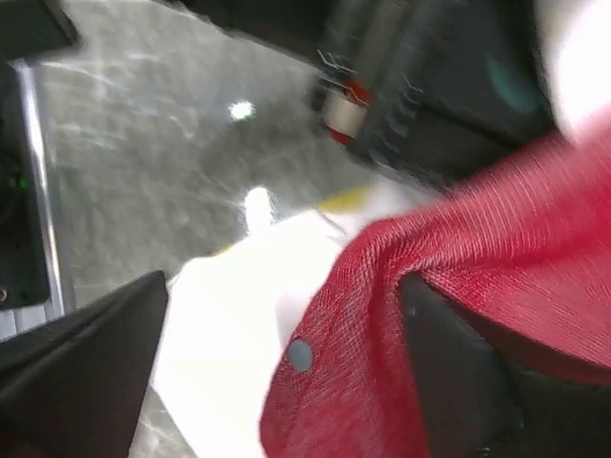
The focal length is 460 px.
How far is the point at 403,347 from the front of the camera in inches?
5.87

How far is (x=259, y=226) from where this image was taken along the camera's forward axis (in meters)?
0.331

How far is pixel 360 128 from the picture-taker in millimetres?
132

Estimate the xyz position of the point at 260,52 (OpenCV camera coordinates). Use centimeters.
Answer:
(-3.3, -13.0, 33.2)

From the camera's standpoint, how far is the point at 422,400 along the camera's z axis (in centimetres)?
12.5

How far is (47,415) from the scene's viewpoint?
8.0 centimetres

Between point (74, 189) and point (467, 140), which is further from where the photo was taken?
point (74, 189)

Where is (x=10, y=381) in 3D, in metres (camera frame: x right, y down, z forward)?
(-0.046, 0.024, 0.070)

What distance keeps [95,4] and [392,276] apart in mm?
346

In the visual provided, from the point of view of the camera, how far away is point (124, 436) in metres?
0.114

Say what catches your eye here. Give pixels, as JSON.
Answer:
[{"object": "small snap button", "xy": [299, 354]}]

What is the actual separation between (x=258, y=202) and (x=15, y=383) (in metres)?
0.264

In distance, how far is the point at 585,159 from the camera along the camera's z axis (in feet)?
0.465

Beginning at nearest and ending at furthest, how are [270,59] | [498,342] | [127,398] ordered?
[498,342] → [127,398] → [270,59]

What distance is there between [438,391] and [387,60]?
8.8cm

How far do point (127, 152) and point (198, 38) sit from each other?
0.337ft

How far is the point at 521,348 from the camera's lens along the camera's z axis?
0.085m

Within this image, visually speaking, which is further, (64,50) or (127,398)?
(64,50)
